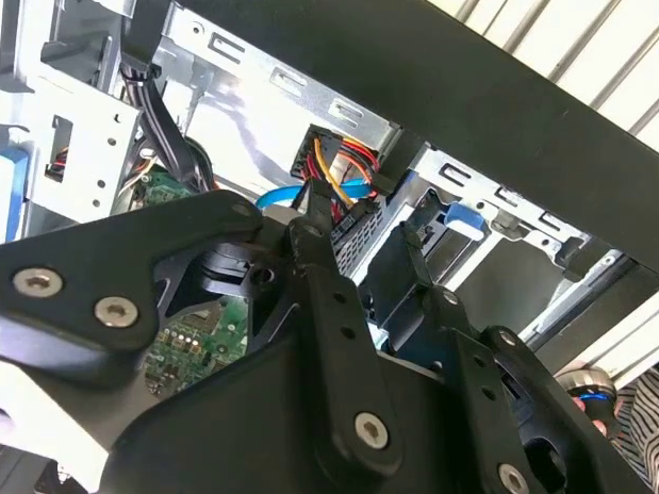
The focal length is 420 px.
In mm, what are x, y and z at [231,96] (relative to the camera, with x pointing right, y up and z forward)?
(-72, 111, 310)

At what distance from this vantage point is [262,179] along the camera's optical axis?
0.344 metres

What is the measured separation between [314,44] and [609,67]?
26.7 cm

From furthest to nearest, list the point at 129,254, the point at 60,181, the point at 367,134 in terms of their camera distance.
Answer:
the point at 60,181 → the point at 367,134 → the point at 129,254

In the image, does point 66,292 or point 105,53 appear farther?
point 105,53

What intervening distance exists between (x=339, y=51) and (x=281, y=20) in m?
0.020

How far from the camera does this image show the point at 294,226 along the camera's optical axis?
122 millimetres

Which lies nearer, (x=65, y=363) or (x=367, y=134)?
(x=65, y=363)

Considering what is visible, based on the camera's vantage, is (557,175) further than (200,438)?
Yes

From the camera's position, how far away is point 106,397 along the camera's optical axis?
0.066 m

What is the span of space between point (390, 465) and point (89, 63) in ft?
0.589

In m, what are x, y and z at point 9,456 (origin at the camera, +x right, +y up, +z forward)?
(-0.259, -0.169, 0.337)

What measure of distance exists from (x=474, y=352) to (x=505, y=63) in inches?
3.60

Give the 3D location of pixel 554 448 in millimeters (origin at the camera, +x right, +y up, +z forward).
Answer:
(51, -46, 95)

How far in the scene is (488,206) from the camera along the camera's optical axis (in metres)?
0.174

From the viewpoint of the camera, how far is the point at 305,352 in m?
0.082

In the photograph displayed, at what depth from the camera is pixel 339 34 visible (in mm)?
130

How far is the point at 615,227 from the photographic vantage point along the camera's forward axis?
161mm

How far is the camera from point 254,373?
75mm

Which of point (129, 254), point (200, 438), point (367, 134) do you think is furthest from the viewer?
point (367, 134)

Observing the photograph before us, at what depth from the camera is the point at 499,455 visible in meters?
0.073

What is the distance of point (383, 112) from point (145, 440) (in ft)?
0.390

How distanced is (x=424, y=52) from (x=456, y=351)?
9.2cm
